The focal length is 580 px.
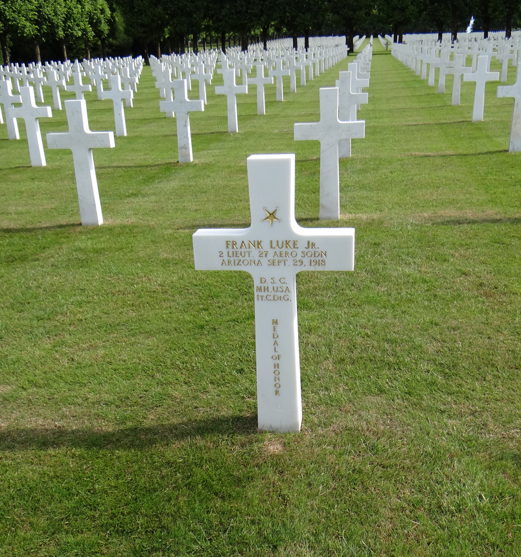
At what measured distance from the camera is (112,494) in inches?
109

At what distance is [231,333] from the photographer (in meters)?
4.18

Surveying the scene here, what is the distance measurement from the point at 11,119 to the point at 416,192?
9.96 metres

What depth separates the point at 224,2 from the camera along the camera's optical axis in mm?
45176

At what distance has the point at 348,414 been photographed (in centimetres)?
324

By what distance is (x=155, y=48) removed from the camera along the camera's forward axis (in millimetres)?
52810

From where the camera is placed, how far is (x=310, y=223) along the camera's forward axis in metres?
6.33

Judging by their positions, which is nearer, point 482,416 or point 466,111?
point 482,416

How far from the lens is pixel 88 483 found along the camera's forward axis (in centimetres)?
284

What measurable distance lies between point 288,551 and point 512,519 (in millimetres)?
971

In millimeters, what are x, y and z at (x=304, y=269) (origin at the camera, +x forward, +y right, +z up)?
(2845, 217, 47)

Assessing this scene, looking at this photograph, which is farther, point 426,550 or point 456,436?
point 456,436

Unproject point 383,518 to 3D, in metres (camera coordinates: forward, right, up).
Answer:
(2.52, 0.54, -1.04)

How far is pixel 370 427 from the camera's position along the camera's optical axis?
10.2 ft

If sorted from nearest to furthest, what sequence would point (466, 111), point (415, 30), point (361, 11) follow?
1. point (466, 111)
2. point (361, 11)
3. point (415, 30)

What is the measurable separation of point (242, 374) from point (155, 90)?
76.9ft

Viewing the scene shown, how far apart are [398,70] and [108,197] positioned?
80.3ft

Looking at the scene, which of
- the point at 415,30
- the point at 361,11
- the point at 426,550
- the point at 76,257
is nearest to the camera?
the point at 426,550

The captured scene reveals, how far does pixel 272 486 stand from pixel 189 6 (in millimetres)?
48374

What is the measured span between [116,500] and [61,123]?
598 inches

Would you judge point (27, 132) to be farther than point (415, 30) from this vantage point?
No

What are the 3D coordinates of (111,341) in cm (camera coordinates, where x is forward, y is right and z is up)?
(419, -107, -45)

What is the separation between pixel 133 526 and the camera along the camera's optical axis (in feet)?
8.45
